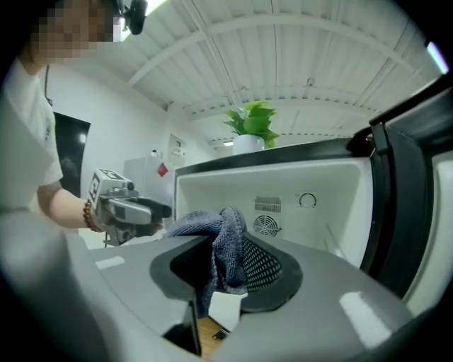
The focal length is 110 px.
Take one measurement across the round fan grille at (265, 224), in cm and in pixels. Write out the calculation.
Physical size: about 8.2 cm
Edges: (254, 220), (278, 230)
Size in the image = sqrt((278 - 254)^2 + (230 - 220)^2) = 26 px
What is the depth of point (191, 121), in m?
2.405
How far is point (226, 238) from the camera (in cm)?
8.5
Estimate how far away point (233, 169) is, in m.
0.163
